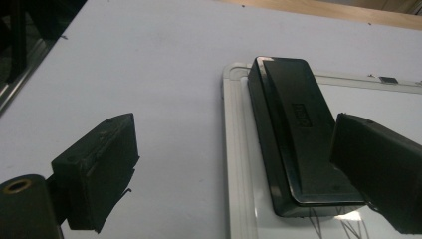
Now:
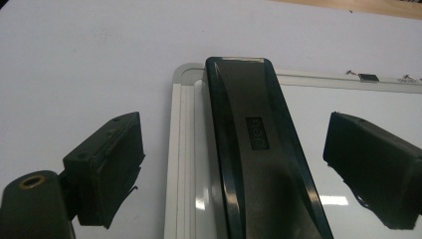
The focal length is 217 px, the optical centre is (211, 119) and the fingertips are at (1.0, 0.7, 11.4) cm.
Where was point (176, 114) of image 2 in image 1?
[228, 103]
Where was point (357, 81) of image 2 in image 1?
[378, 82]
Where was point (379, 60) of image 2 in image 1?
[397, 66]
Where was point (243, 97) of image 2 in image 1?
[287, 87]
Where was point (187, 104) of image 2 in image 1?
[236, 95]
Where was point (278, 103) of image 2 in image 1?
[316, 93]
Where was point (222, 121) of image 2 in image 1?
[273, 105]
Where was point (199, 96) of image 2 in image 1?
[245, 89]
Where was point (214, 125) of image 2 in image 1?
[267, 109]
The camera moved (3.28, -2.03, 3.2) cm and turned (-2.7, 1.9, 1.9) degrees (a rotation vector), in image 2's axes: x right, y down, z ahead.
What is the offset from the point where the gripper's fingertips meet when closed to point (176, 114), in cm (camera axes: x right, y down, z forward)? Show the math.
In image 1: (228, 103)
Lens distortion: small
Corrected for the turn = (228, 103) rotated by (2.7, -1.9, -1.9) degrees = (220, 92)
Disparity in x = 220 - 176 = 44 px
Pixels from centre = 220 - 211 = 9 px
Depth = (focal length * move right - pixels from centre * move ahead) / disparity = (217 * 3.28 - 9 * 3.2) / 44 = (711.76 - 28.8) / 44 = 682.96 / 44 = 15.5 cm
Right of the camera = (x - centre x) * depth / focal length = (176 - 211) * 15.5 / 217 = -2.5 cm
Down from the camera = (y - centre y) * depth / focal length = (114 - 119) * 15.5 / 217 = -0.4 cm
Offset = (right, down, depth) - fingertips = (-2.5, -0.4, 15.5) - (1.0, 0.7, 11.4) = (-3.5, -1.1, 4.1) cm
Between the fingers? no
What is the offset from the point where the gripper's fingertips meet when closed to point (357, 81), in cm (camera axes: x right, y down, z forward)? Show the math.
In image 1: (378, 82)
Lens distortion: small
Corrected for the turn = (378, 82) rotated by (2.7, -1.9, -1.9) degrees = (367, 67)
Disparity in y = 67 - 81 = -14 px
Pixels from centre = 67 - 119 = -52 px
Depth = (focal length * move down - pixels from centre * move ahead) / disparity = (217 * (-2.03) - (-52) * 3.2) / (-14) = (-440.51 - (-166.4)) / (-14) = -274.11 / (-14) = 19.6 cm
Right of the camera ~ 13.4 cm
Down from the camera ~ -3.5 cm
Offset = (right, down, depth) - fingertips = (13.4, -3.5, 19.6) - (1.0, 0.7, 11.4) = (12.4, -4.2, 8.2) cm
Between the fingers? no
